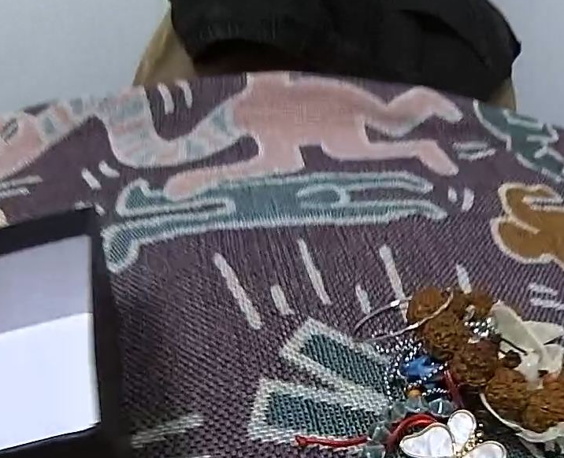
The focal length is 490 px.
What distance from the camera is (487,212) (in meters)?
0.33

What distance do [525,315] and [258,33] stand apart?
0.45 metres

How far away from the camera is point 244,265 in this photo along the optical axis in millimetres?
263

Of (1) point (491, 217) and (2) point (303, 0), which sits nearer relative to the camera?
(1) point (491, 217)

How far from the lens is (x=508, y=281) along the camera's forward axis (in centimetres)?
27.0

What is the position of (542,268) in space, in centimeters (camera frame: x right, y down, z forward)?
(16.8, 2.0, 28.4)

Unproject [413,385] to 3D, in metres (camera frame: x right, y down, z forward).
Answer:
(0.055, 0.065, 0.189)

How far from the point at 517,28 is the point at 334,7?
0.92m

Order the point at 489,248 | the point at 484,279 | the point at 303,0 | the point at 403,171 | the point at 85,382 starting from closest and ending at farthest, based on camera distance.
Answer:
the point at 85,382, the point at 484,279, the point at 489,248, the point at 403,171, the point at 303,0

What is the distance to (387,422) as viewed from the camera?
0.17 m

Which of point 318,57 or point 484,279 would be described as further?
point 318,57

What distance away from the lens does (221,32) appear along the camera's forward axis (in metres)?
0.54

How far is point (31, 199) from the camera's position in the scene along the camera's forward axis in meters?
0.32

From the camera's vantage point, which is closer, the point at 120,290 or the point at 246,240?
the point at 120,290

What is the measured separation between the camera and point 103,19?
4.635 ft

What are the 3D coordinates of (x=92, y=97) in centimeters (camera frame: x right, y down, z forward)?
(-17.0, -12.4, 39.9)

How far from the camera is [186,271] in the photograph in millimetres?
257

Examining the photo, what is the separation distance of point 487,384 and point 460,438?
26 millimetres

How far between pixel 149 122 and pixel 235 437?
298 millimetres

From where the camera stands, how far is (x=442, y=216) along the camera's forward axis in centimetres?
31.5

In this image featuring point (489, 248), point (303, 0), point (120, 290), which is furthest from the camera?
point (303, 0)

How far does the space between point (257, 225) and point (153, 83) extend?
37.6 cm

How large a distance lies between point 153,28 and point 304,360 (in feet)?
5.05
